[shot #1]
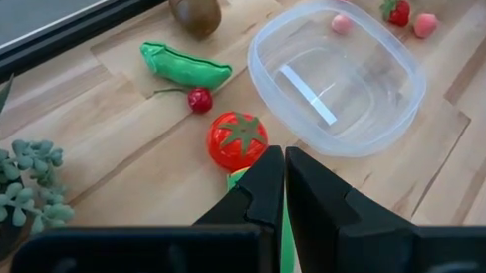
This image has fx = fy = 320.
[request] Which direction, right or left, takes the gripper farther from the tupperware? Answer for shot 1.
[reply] left
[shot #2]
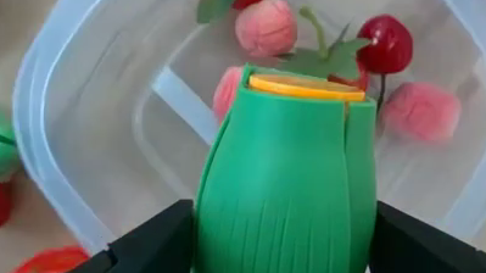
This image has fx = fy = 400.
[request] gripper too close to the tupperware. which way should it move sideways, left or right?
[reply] right
